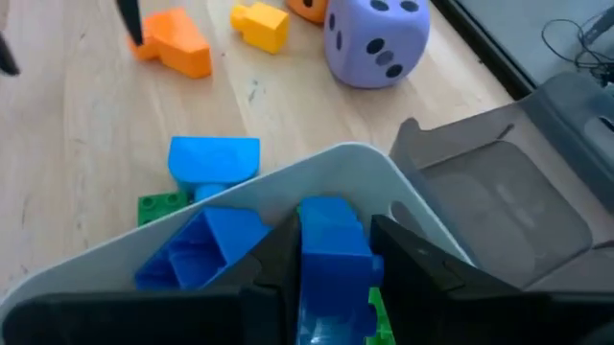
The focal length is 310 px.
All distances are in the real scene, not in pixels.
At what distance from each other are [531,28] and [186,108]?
2.57 m

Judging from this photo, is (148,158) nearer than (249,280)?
No

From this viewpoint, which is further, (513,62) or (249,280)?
(513,62)

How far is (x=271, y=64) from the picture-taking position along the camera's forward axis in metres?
0.32

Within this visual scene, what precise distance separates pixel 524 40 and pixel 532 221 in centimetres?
226.8

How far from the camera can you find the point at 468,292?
57 millimetres

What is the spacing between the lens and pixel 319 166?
18.2 centimetres

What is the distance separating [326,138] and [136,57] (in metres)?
0.20

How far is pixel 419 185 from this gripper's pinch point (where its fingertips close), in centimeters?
8.3

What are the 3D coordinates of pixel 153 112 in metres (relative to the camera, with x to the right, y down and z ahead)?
(-0.133, -0.053, 0.265)

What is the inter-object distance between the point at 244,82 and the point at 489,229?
9.96 inches

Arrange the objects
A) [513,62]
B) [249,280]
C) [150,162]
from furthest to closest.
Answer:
[513,62] → [150,162] → [249,280]

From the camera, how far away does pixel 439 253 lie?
7.5cm

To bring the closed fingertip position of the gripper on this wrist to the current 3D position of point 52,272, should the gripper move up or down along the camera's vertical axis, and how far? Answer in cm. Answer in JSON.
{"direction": "down", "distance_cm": 2.3}

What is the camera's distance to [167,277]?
0.509 ft

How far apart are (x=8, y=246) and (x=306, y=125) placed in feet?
0.75

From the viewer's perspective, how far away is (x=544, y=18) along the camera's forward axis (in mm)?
2137

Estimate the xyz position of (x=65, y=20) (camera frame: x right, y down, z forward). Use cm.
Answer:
(-24.0, -15.3, 30.4)

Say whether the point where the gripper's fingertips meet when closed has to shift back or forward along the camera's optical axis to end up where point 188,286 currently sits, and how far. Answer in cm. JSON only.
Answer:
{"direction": "forward", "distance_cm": 3.3}

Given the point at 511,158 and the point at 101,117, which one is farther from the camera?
the point at 511,158

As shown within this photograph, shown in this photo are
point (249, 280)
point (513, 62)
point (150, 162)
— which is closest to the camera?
point (249, 280)

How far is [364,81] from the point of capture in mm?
302

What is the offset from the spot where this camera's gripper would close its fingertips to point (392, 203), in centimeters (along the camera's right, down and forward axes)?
(4.1, -0.1, 8.1)

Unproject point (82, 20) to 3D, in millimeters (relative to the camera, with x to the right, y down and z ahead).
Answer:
(-226, -155, 308)

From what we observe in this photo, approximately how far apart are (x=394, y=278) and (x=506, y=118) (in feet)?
0.83

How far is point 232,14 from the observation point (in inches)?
12.22

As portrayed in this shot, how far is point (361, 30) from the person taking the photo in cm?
25.9
